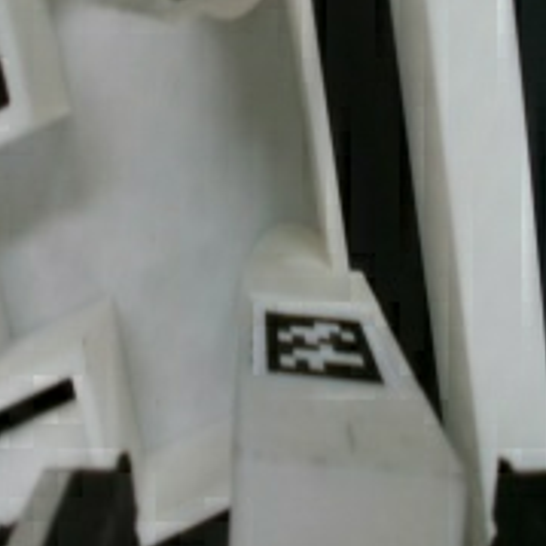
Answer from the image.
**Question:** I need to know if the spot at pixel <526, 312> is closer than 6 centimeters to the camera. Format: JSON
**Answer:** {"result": false}

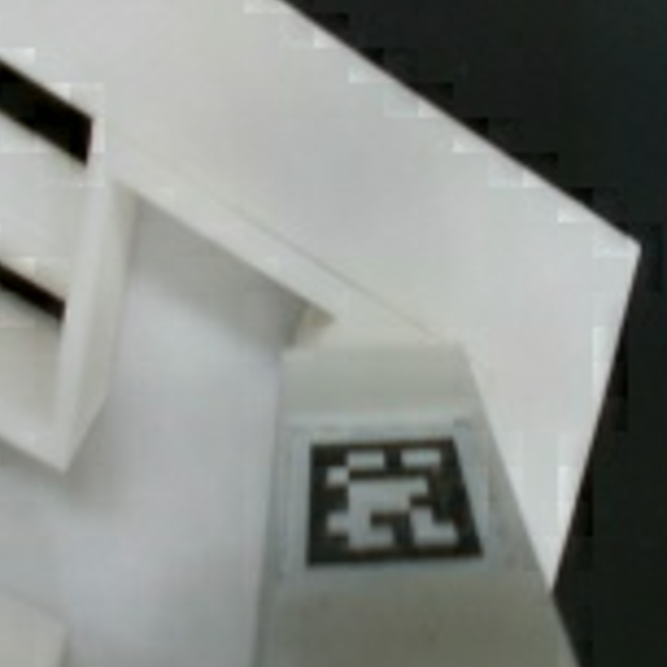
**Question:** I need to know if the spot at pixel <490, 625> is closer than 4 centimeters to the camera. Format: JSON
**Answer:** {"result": false}

